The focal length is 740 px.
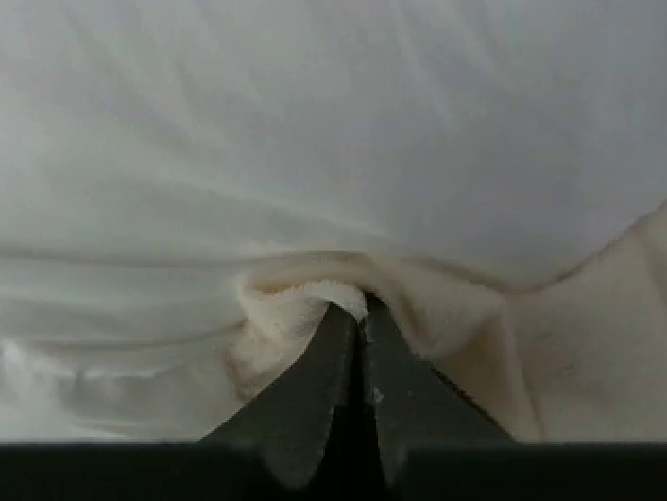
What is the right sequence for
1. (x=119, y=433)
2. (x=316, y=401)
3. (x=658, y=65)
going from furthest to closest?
1. (x=119, y=433)
2. (x=658, y=65)
3. (x=316, y=401)

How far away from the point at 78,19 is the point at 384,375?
0.10 m

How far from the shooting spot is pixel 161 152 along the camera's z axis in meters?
0.16

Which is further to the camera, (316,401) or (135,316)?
(135,316)

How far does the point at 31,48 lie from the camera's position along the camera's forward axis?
5.89 inches

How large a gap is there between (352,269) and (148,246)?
4.6 centimetres

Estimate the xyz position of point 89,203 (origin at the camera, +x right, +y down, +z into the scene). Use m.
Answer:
(-0.052, -0.010, 0.162)

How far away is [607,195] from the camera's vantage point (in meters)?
0.16

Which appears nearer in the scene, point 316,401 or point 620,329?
point 316,401

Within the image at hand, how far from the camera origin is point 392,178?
0.516 ft

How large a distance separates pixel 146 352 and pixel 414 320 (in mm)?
64

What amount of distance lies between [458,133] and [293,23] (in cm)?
4.0

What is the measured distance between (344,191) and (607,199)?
0.191ft

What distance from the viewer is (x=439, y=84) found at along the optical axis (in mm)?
147

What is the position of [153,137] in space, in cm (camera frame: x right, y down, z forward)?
(-3.7, -2.4, 15.4)

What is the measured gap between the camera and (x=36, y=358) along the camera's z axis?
18.1 cm

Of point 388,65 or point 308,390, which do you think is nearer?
point 308,390

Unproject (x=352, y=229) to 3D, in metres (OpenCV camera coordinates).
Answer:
(0.004, -0.005, 0.165)

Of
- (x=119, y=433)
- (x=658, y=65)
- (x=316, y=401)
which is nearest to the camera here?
(x=316, y=401)

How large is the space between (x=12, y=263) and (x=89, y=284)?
0.02 m

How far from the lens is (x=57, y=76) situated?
0.15 meters

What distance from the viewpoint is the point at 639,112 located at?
150 mm

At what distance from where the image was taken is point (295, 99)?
15.0 centimetres
